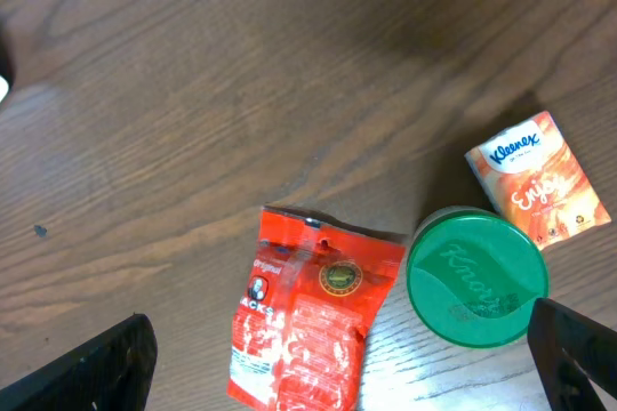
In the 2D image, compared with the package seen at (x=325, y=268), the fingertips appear lower.
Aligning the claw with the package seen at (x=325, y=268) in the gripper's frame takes 0.006 meters left and 0.077 meters down.
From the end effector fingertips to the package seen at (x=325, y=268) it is 0.164 meters.
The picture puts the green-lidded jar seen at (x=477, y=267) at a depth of 0.176 meters.
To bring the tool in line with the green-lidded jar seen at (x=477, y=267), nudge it right.
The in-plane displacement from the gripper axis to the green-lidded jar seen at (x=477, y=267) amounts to 0.068 meters right and 0.029 meters down.
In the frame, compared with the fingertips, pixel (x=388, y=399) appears lower.
